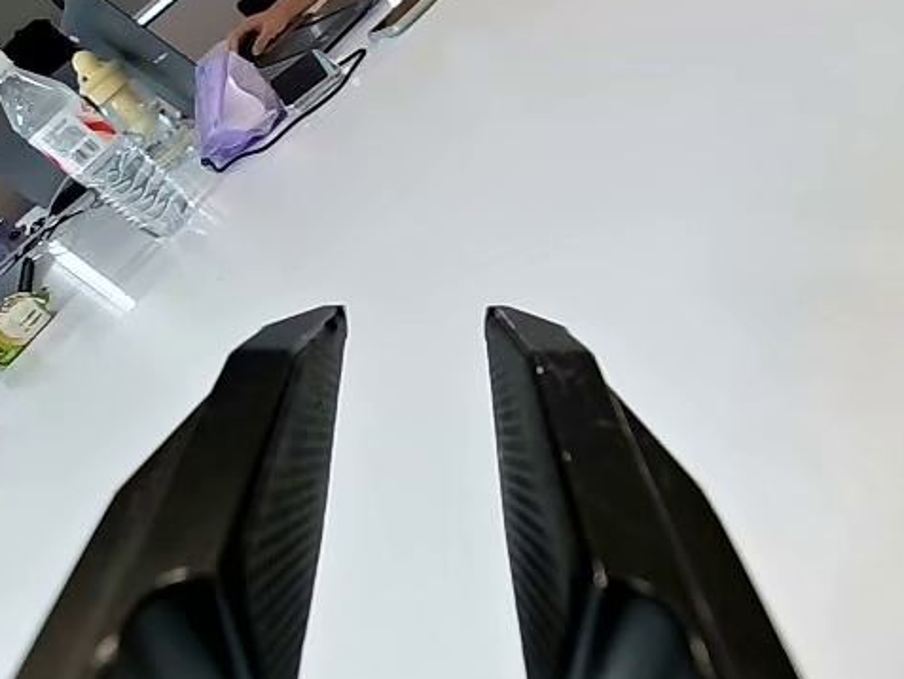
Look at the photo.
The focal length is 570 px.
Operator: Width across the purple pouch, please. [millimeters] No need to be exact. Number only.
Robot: 90
